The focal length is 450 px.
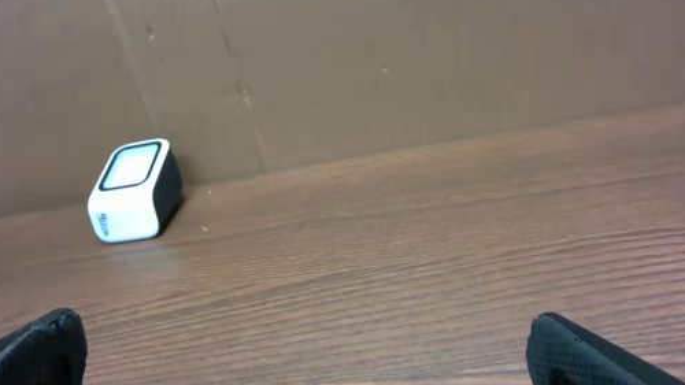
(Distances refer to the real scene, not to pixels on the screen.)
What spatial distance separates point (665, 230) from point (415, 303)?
21.5cm

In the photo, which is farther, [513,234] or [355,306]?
[513,234]

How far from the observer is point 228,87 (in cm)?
59.4

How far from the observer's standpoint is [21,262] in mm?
553

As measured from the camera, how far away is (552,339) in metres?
0.090

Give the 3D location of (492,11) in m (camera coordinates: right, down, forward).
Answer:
(0.180, -0.218, 0.535)

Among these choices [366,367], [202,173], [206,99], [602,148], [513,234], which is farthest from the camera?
[202,173]

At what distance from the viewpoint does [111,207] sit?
0.522 metres

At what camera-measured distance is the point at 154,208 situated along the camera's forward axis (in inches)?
20.57

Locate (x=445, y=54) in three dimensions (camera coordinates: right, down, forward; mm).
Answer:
(130, -175, 562)

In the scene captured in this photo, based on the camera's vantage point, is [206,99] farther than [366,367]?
Yes

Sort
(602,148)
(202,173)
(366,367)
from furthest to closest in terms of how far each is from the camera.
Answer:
(202,173) → (602,148) → (366,367)

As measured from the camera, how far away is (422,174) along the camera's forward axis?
1.802 feet

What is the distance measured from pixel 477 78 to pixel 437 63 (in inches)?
2.19

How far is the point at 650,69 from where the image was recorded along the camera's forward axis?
1.840 ft

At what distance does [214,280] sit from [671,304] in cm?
37.3

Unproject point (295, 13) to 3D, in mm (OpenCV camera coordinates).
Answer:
(-59, -225, 544)

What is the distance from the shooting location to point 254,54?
22.47 inches

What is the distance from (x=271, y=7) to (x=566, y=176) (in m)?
0.394

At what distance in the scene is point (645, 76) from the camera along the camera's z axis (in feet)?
1.853

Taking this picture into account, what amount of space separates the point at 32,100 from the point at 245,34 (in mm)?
342

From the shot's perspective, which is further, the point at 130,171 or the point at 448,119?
the point at 448,119

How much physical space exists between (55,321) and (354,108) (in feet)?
1.778
